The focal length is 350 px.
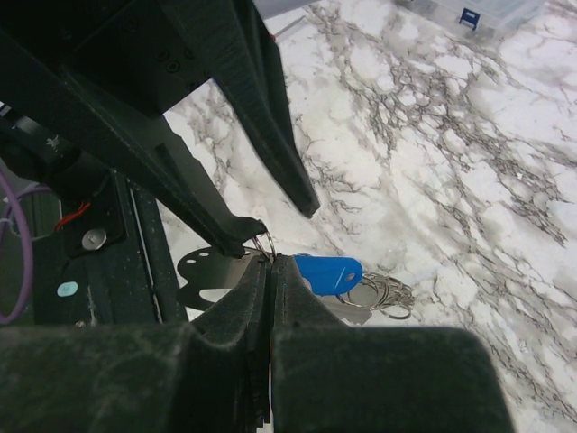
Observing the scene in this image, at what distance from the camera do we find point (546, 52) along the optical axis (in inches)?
19.47

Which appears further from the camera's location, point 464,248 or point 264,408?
point 464,248

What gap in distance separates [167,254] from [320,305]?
0.348 meters

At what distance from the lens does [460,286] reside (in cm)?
34.4

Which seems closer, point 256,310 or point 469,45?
point 256,310

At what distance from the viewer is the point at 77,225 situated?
428mm

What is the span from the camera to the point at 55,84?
0.320ft

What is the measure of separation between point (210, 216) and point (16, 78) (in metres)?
0.069

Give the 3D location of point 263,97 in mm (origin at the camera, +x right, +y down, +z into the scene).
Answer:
(-9, -38, 110)

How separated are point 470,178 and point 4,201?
590 mm

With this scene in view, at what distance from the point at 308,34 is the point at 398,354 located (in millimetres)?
633

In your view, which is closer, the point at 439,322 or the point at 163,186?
the point at 163,186

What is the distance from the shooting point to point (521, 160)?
409mm

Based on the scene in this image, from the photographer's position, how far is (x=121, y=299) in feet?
1.239

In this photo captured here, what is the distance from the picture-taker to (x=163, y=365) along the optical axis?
0.107 feet

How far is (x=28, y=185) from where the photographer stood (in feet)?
1.557

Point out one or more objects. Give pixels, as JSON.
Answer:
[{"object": "key", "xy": [209, 279]}]

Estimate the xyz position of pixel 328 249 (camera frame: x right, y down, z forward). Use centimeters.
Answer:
(4.0, 3.3, 38.0)
